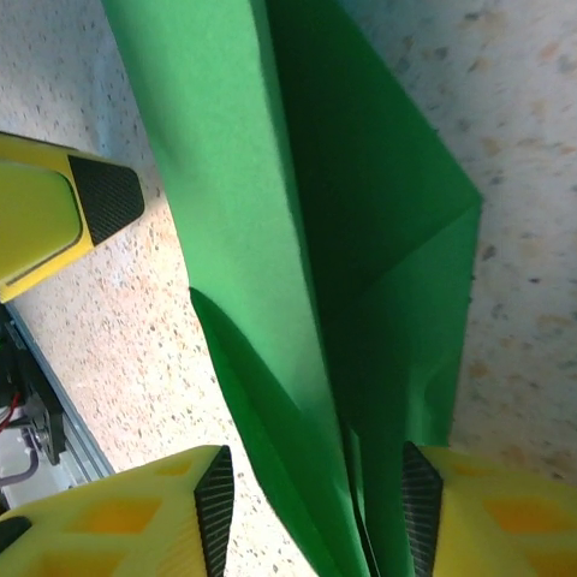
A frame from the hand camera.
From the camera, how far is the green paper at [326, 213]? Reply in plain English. The camera sees the green paper at [326, 213] at a depth of 104 millimeters.
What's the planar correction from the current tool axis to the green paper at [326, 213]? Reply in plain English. Lining up the fingers on the green paper at [326, 213] means moving them 2 millimeters to the right and 42 millimeters up.
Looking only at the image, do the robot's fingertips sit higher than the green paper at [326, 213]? No.
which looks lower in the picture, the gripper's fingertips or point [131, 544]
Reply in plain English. Point [131, 544] is lower in the picture.
